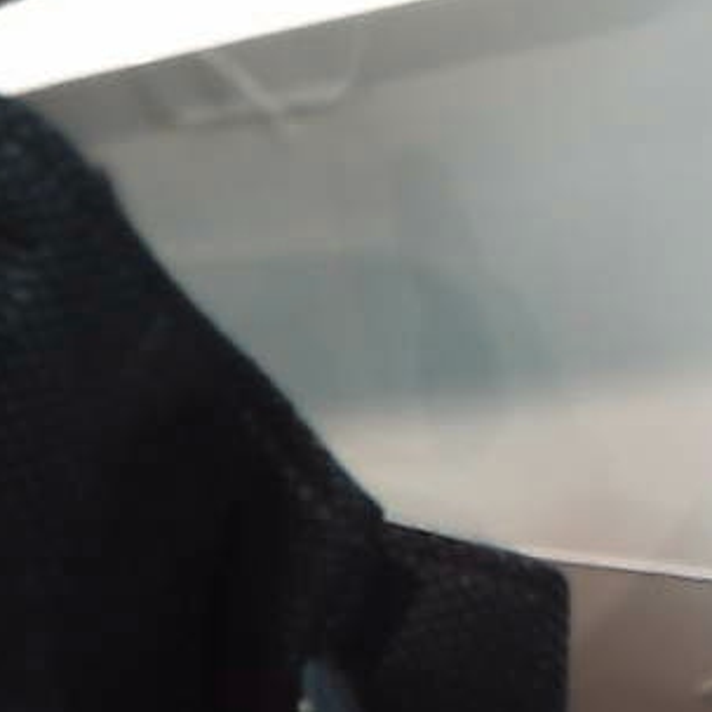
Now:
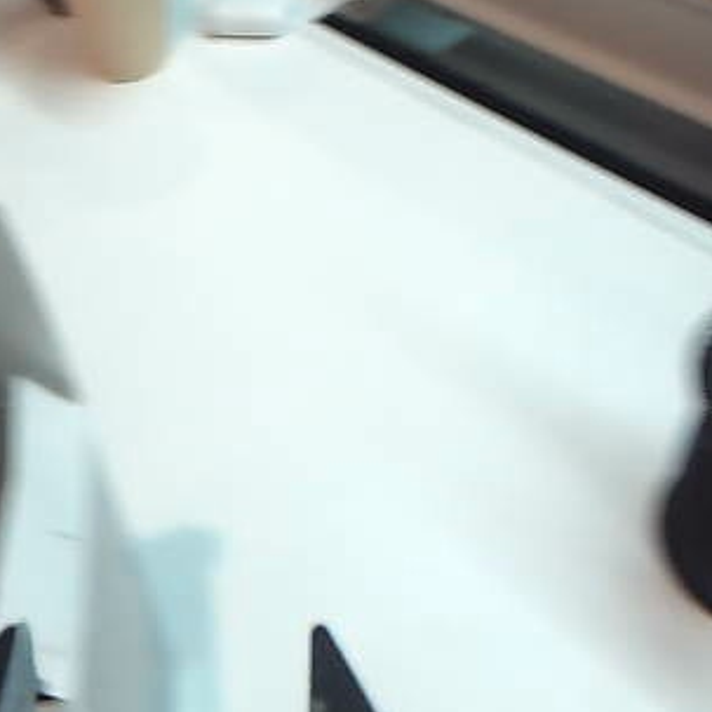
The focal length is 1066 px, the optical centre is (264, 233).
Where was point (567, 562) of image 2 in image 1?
out of view
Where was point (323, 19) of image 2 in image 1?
out of view
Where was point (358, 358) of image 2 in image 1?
out of view
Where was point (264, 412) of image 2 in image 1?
out of view
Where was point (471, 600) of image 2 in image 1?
out of view
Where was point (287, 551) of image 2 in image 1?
out of view
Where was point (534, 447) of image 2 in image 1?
out of view
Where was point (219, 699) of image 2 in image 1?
out of view
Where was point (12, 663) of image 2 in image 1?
on the gripper
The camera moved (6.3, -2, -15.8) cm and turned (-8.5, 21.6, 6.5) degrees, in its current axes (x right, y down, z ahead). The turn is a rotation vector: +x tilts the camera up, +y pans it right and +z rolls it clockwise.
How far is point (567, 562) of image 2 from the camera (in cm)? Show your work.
Same point in image 1: out of view, so can't triangulate
Depth by eye ≈ 42.1 cm
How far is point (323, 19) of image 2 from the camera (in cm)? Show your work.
Same point in image 1: out of view, so can't triangulate
Depth by eye ≈ 70.7 cm
